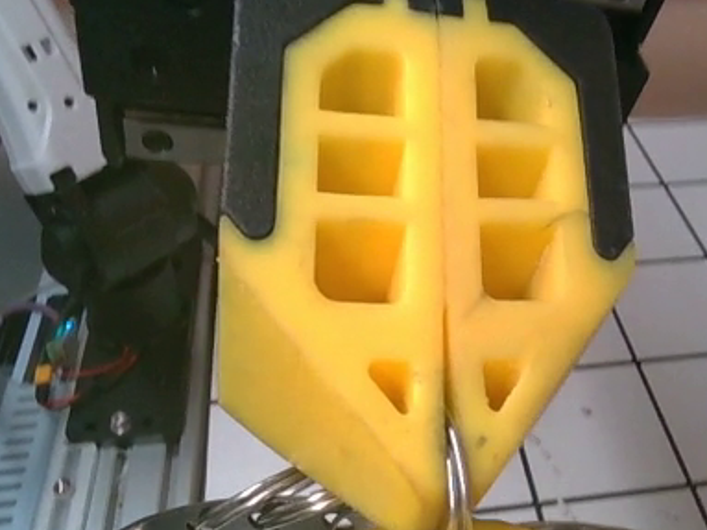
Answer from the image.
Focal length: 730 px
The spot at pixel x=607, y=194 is 34.4 centimetres above the tabletop.
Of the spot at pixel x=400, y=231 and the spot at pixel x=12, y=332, the spot at pixel x=400, y=231 is higher.
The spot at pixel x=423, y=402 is 33.6 centimetres above the tabletop.
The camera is 40.3 centimetres above the tabletop.
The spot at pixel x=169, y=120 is 32.6 centimetres above the tabletop.
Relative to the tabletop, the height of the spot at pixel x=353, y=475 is 32.6 centimetres.
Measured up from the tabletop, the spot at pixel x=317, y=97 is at 35.5 centimetres.
